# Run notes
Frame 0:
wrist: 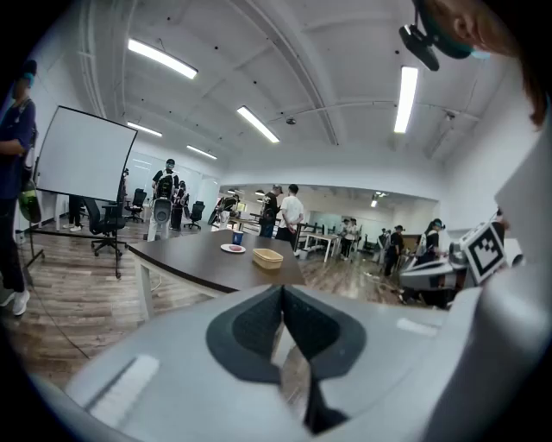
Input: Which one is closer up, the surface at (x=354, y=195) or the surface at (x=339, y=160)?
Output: surface at (x=339, y=160)
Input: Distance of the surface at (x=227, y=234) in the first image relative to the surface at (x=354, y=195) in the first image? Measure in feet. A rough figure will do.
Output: 18
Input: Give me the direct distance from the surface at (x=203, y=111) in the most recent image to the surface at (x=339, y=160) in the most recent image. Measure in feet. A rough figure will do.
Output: 15
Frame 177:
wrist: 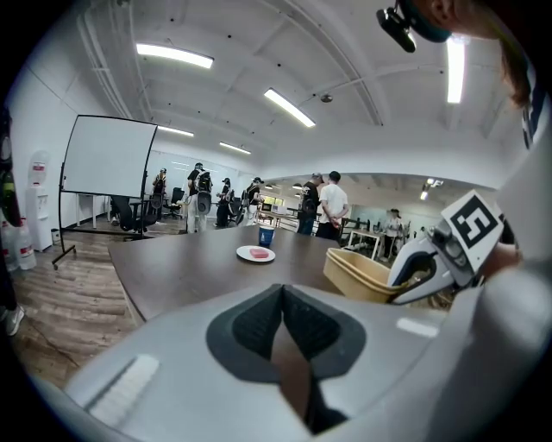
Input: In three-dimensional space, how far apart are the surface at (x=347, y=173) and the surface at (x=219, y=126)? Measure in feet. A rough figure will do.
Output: 16
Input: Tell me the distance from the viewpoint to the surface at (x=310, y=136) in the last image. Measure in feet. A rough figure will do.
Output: 13
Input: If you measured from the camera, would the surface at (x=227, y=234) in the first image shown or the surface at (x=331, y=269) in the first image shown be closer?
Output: surface at (x=227, y=234) in the first image shown
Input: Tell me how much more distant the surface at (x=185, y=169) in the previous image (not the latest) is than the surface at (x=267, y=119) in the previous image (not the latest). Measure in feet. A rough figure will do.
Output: 4
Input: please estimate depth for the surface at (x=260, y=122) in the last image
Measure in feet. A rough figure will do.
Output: 13
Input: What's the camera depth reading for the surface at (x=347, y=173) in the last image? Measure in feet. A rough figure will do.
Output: 11
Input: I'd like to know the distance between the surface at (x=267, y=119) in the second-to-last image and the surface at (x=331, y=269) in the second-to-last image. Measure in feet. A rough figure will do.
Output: 15
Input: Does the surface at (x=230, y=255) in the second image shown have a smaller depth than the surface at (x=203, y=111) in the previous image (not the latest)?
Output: Yes
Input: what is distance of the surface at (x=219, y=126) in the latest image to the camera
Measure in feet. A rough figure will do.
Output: 13
